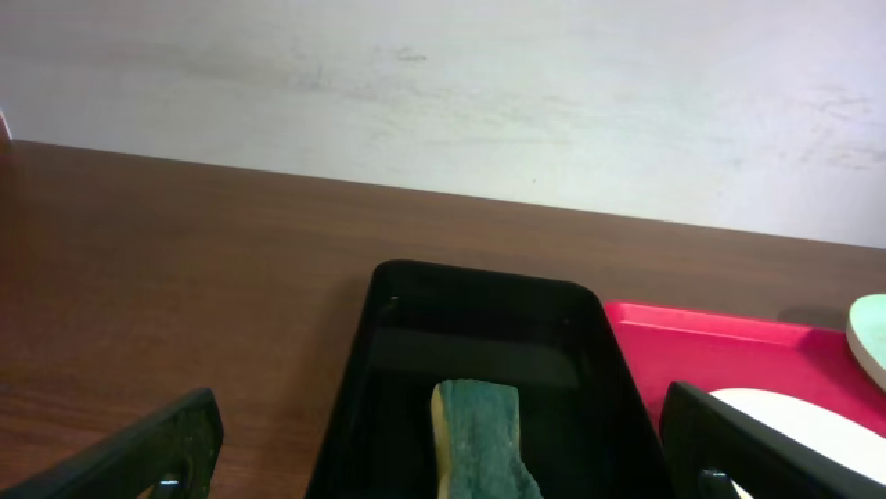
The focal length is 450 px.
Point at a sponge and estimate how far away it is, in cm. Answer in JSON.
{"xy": [475, 406], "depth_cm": 27.1}
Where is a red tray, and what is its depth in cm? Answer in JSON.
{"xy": [712, 351], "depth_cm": 39.8}
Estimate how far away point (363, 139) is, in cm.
58.9
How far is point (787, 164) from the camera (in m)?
0.604
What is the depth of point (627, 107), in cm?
56.7
